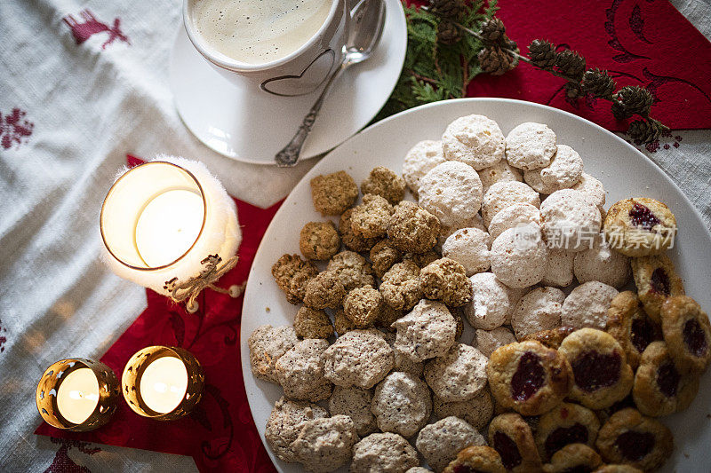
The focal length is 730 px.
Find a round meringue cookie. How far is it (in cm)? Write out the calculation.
Position in the image: (451, 192)
Edge pixels: (419, 184), (481, 200)
Apparent size = √((481 − 419)² + (200 − 184)²) = 64 px
True size ≈ 4.0 cm
Distance from the camera = focal length × true size / apparent size = 730 × 4.0 / 64 = 45.6 cm
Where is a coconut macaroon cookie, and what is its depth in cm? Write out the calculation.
Position in the image: (446, 441)
Edge pixels: (419, 452), (475, 429)
Apparent size = √((475 − 419)² + (452 − 429)²) = 61 px
True size ≈ 3.6 cm
Distance from the camera = focal length × true size / apparent size = 730 × 3.6 / 61 = 43.1 cm
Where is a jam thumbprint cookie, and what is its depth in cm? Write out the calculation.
Position in the image: (529, 377)
Edge pixels: (487, 370), (571, 384)
Apparent size = √((571 − 487)² + (384 − 370)²) = 85 px
True size ≈ 4.9 cm
Distance from the camera = focal length × true size / apparent size = 730 × 4.9 / 85 = 42.1 cm
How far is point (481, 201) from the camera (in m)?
0.467
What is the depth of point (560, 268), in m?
0.449
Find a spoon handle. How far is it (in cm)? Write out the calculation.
Position in the image: (306, 126)
Edge pixels: (282, 167), (343, 62)
Apparent size = √((343 − 282)² + (167 − 62)²) = 121 px
True size ≈ 8.1 cm
Distance from the camera = focal length × true size / apparent size = 730 × 8.1 / 121 = 48.9 cm
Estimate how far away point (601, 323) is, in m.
0.436
